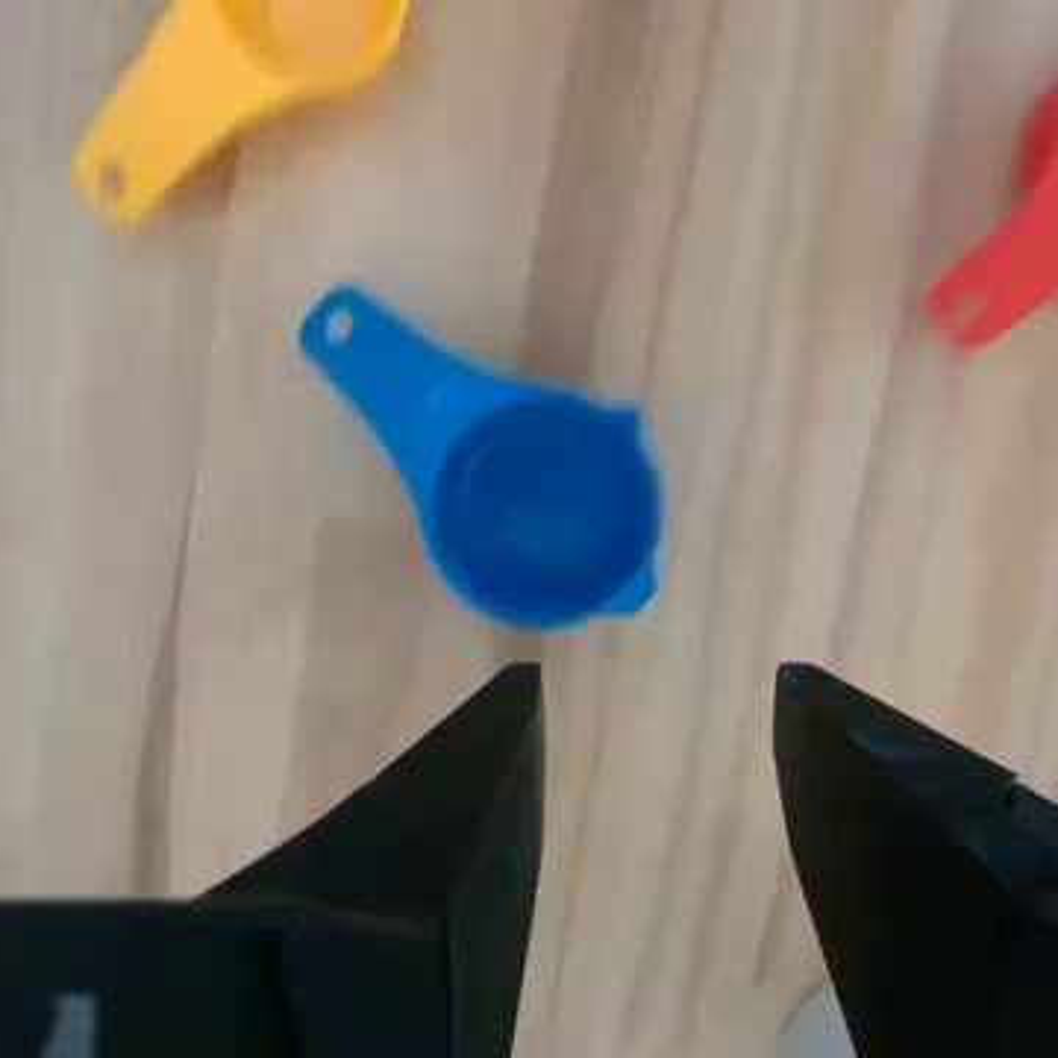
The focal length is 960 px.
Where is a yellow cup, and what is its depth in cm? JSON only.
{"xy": [245, 57], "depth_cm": 30.2}
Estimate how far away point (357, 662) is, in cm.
37.0
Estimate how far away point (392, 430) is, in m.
0.315
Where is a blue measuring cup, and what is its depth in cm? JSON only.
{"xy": [518, 456], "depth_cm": 33.7}
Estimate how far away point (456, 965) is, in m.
0.061
